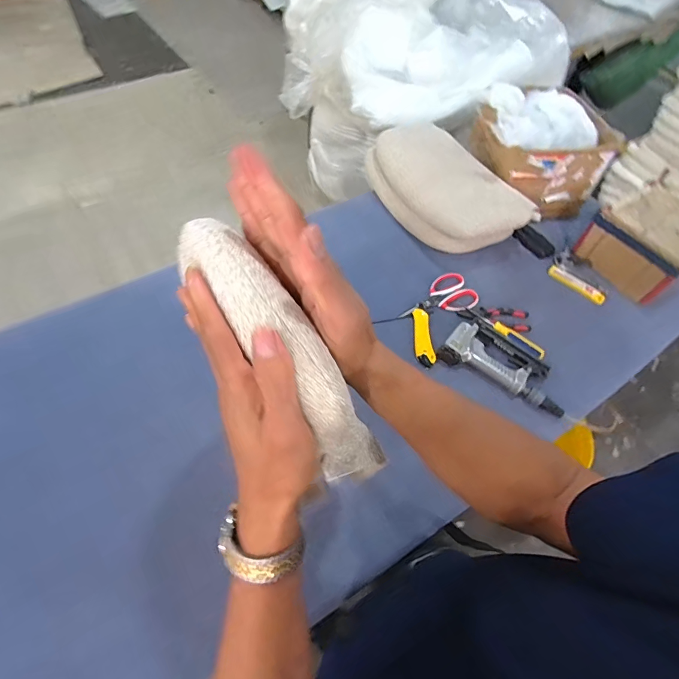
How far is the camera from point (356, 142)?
166.9 cm

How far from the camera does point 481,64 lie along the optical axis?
1.339 m

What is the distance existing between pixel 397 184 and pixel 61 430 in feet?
2.960

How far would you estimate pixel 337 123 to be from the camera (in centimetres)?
166.4

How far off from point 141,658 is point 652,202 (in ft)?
4.430

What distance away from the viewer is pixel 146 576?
666 millimetres

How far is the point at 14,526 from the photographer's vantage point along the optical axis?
63.6 cm

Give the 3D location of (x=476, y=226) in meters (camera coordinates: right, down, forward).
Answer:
(0.315, -0.259, 0.917)

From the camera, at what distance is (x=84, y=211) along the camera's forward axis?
7.226ft

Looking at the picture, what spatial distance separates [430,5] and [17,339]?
6.120 feet

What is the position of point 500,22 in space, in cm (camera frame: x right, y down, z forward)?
(61.9, -121.7, 153.4)

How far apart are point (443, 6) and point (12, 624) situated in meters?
2.219

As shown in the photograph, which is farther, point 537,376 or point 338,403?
point 537,376

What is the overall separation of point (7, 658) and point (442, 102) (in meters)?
1.677

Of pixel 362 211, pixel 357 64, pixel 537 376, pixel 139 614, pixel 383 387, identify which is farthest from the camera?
pixel 357 64

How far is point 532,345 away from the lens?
32.62 inches

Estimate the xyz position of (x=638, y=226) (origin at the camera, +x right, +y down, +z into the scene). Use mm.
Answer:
(668, -252, 893)

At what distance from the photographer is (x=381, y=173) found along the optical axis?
3.497 feet

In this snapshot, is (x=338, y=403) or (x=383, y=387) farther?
(x=383, y=387)

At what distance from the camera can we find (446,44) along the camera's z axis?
136.6 cm

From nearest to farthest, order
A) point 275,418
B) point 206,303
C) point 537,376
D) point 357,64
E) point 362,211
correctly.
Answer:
point 275,418, point 206,303, point 537,376, point 362,211, point 357,64

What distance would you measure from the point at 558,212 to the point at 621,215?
6.77 inches

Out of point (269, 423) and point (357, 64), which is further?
point (357, 64)
